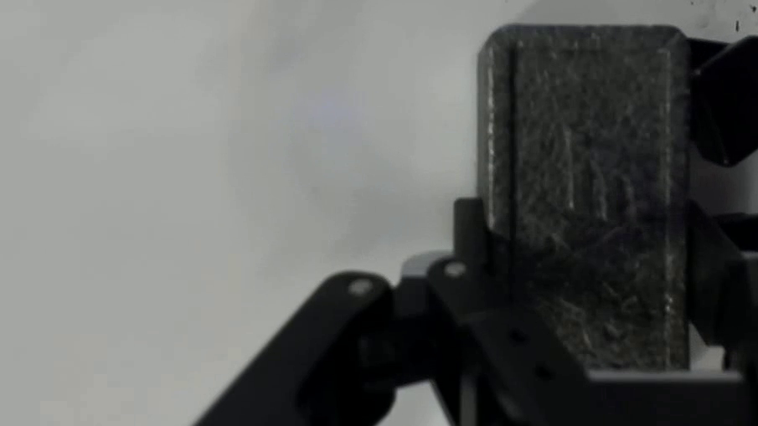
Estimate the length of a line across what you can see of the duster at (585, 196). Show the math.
Real span ≈ 5.1 cm
Opposite edges: (480, 196), (686, 197)
Apparent span = √((686 − 480)² + (197 − 196)²) = 206 px
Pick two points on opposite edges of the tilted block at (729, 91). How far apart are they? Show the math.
Real span ≈ 3.4 cm
Opposite edges: (715, 48), (750, 154)
Apparent span = √((750 − 715)² + (154 − 48)²) = 112 px
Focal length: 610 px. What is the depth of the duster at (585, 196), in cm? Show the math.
Distance = focal length × real span ÷ apparent span = 610 × 5.1 ÷ 206 = 15.1 cm
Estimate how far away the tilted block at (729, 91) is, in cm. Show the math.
Distance = focal length × real span ÷ apparent span = 610 × 3.4 ÷ 112 = 18.5 cm
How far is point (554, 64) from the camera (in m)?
0.152
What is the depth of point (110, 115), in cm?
14.0
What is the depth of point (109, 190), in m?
0.140
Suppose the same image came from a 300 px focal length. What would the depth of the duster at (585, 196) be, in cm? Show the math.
Distance = focal length × real span ÷ apparent span = 300 × 5.1 ÷ 206 = 7.4 cm
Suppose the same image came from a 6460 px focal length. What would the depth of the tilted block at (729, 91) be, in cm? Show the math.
Distance = focal length × real span ÷ apparent span = 6460 × 3.4 ÷ 112 = 196.1 cm
